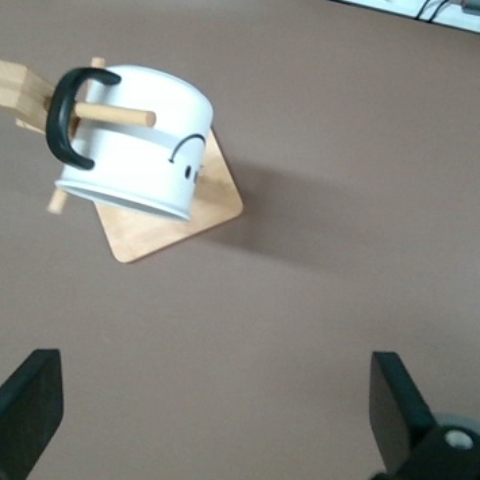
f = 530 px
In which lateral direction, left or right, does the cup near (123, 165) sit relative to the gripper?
Left.
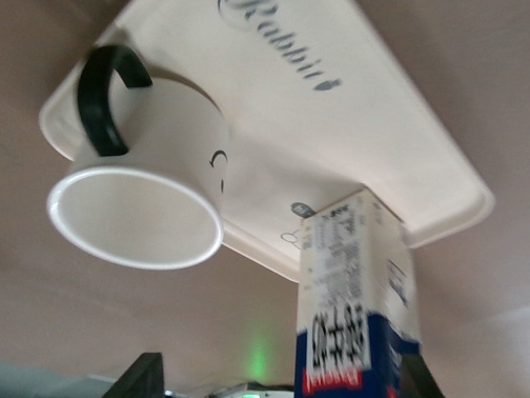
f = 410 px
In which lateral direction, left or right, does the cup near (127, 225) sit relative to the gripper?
Left.
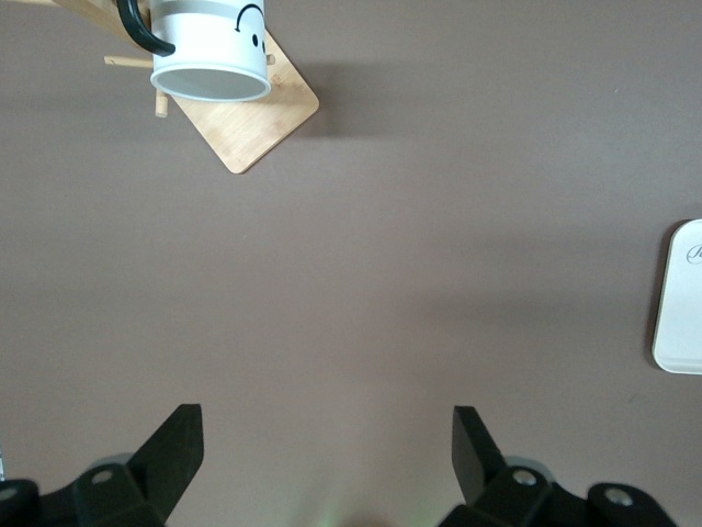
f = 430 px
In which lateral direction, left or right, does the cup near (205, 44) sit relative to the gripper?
Left.
